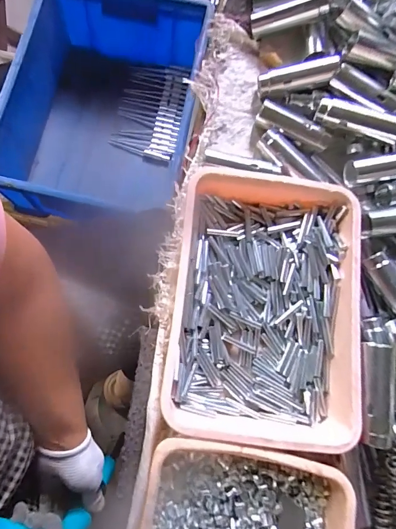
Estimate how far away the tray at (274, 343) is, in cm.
26.5
